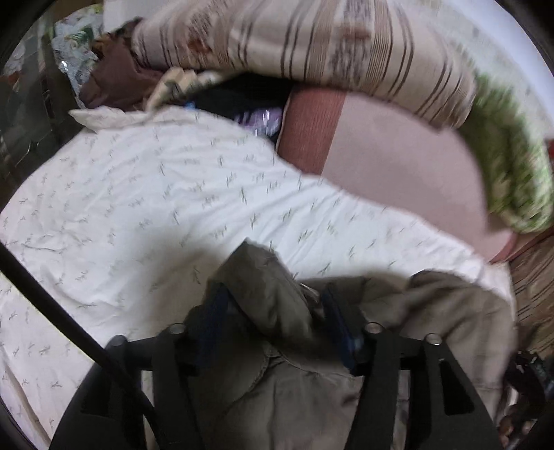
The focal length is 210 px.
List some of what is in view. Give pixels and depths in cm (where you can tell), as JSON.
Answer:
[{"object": "sprigged white bedsheet", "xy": [145, 194], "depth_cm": 28.8}, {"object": "padded olive jacket", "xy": [447, 312]}]

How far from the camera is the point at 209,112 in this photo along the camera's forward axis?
1.327 ft

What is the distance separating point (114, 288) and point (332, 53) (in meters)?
0.485

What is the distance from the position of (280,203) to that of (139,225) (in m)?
0.219

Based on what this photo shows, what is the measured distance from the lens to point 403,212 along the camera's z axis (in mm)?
406

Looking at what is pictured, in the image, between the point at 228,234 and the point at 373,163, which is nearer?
the point at 228,234

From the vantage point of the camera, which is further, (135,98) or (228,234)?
(135,98)

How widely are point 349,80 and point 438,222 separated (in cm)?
36.7

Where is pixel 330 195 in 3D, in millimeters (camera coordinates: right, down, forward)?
(102, -67, 383)

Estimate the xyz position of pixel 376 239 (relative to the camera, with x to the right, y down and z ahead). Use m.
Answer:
(0.177, 0.013, 0.346)

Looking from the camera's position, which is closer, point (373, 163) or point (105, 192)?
point (105, 192)

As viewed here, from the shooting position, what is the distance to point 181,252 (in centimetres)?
25.2

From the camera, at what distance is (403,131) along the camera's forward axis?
33.6cm

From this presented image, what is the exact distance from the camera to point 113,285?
202 millimetres

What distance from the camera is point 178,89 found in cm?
34.0

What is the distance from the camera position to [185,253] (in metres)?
0.253

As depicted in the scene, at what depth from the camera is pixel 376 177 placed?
15.14 inches

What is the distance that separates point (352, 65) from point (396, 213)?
310mm
